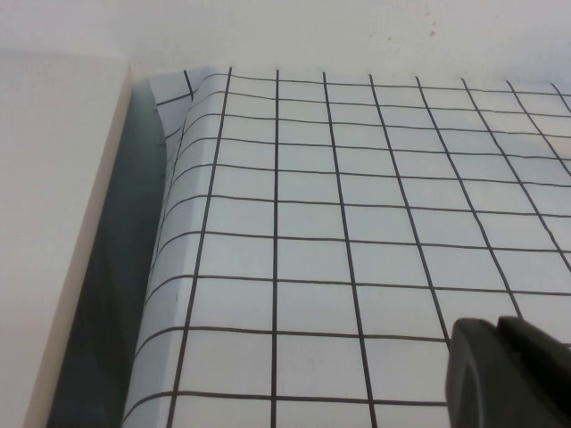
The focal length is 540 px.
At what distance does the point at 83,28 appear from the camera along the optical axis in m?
0.571

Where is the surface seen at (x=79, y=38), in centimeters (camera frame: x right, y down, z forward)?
(-21.5, -19.5, 57.8)

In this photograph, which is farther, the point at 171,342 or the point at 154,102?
the point at 154,102

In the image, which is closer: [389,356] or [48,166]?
[389,356]

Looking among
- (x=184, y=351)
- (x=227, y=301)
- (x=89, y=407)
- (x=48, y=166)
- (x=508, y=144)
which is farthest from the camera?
(x=89, y=407)

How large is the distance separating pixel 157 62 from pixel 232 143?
0.611ft

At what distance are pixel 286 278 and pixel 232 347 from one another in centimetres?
6.4

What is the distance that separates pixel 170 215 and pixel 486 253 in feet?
0.761

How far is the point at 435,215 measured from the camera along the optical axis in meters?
0.412

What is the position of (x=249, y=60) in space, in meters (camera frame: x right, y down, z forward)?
(-0.036, -0.178, 0.596)

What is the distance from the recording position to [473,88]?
592 mm

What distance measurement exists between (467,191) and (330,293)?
0.170 metres

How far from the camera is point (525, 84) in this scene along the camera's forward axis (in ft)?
1.999

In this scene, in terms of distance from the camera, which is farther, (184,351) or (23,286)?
(23,286)

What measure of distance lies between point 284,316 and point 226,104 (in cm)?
27.4

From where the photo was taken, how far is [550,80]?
0.618 m

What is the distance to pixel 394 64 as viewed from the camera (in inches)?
23.68

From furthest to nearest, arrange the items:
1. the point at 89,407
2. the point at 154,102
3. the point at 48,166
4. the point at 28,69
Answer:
1. the point at 89,407
2. the point at 154,102
3. the point at 28,69
4. the point at 48,166

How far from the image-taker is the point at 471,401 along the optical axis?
0.312 ft

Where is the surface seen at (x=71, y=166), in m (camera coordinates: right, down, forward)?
(-0.170, -0.045, 0.439)

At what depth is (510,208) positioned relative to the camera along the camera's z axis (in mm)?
424

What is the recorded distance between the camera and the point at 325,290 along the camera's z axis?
345 mm
